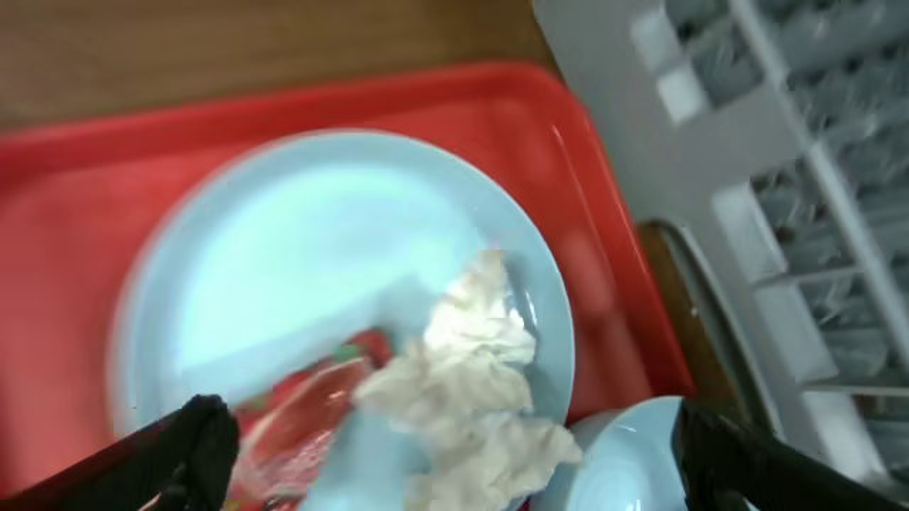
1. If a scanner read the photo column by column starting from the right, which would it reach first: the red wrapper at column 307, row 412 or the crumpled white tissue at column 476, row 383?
The crumpled white tissue
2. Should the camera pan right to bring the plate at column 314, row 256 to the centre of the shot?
No
